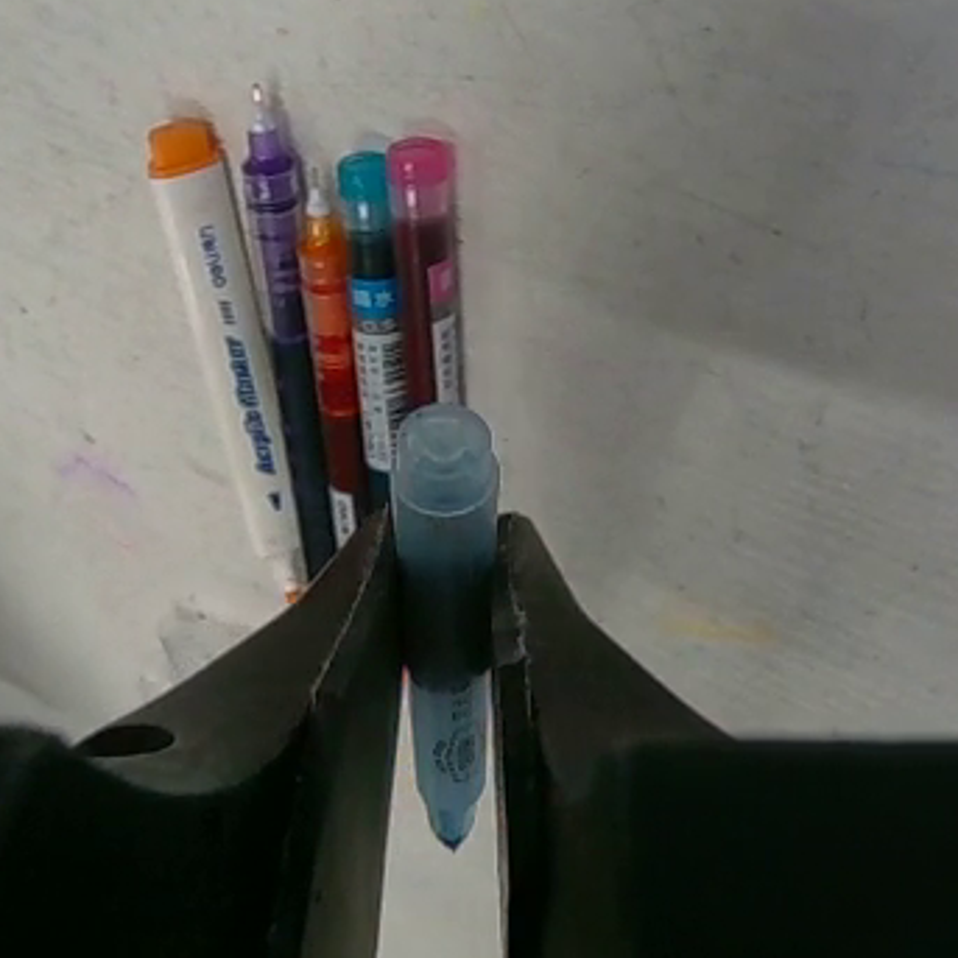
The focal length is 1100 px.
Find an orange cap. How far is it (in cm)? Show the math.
Pixel: (182, 143)
Opposite edges: (149, 157), (215, 135)
Size in pixels = √((215 − 149)² + (157 − 135)²) = 70 px
True size ≈ 1.2 cm
Distance from the camera = focal length × true size / size in pixels = 1100 × 1.2 / 70 = 18.9 cm
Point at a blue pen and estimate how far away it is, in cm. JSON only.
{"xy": [445, 484], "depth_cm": 13.3}
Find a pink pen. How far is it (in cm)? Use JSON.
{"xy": [420, 163], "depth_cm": 17.2}
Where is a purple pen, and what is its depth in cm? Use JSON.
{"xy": [269, 171], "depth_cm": 18.5}
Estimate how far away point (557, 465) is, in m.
0.199
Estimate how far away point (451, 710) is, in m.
0.150
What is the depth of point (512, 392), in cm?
19.5
